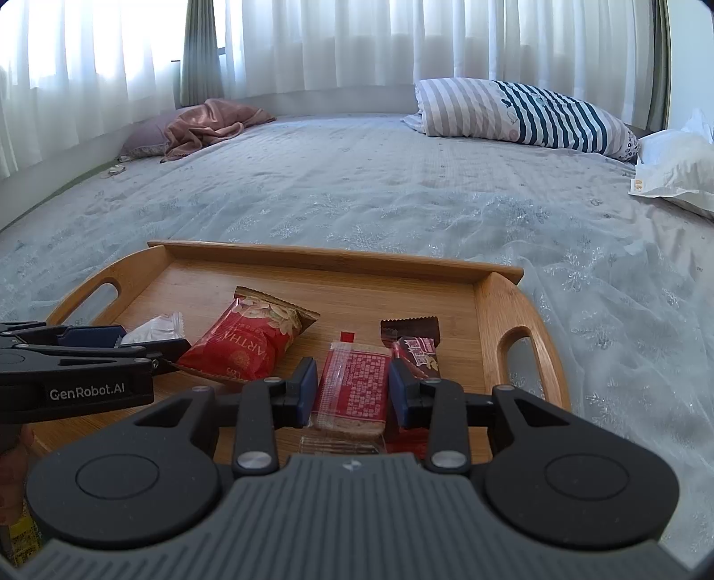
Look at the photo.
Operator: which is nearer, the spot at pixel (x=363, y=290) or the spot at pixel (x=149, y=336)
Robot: the spot at pixel (x=149, y=336)
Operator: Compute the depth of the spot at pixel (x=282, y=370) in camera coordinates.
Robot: 20.0 centimetres
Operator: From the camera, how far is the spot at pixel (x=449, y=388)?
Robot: 9.2 centimetres
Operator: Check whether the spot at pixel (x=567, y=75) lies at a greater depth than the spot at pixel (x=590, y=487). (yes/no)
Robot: yes
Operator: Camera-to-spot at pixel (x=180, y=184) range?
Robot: 61.6 centimetres
